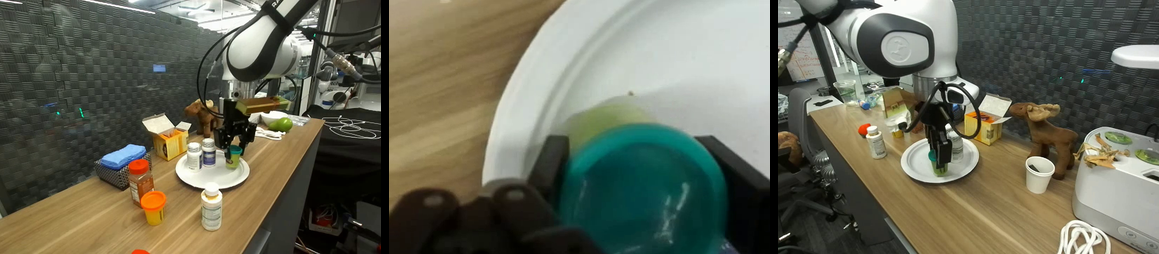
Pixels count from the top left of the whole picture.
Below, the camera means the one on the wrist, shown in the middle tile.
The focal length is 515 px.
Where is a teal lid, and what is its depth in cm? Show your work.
Location: (646, 203)
Edge pixels: (562, 182), (727, 198)
Apparent size = √((727 − 562)² + (198 − 182)²) = 166 px
Physical size ≈ 4.9 cm
Depth = focal length × physical size ÷ apparent size = 515 × 4.9 ÷ 166 = 15.2 cm
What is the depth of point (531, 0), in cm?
19.6
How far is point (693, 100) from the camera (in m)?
0.209
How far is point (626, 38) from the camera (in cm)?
19.5
